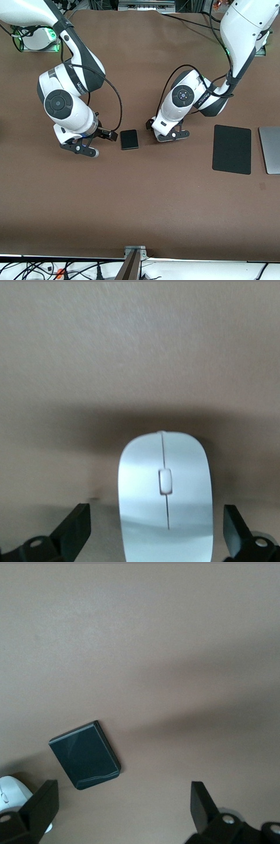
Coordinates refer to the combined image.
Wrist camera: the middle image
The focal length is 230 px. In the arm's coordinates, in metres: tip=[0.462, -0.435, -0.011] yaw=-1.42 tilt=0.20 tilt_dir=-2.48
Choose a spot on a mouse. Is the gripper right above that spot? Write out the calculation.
Mouse: pixel (164, 497)
Where the gripper would land: (157, 510)
Error right in the image ≈ 0.005 m
Error up in the image ≈ 0.025 m
Image right, in the arm's axes = (cos(yaw), sin(yaw)) = (cos(-1.42), sin(-1.42)) = (0.150, -0.989)
Image up, in the arm's axes = (-sin(yaw), cos(yaw)) = (0.989, 0.150)
Move = error right · image right + error up · image up = 0.005 · (0.150, -0.989) + 0.025 · (0.989, 0.150) = (0.025, -0.001) m
New position = tip + move = (0.462, -0.435) + (0.025, -0.001) = (0.487, -0.436) m
Distance to move = √(0.025² + (-0.001)²) = 0.025 m
Lined up (within 0.02 m)? 0.025 ≥ 0.02, so no
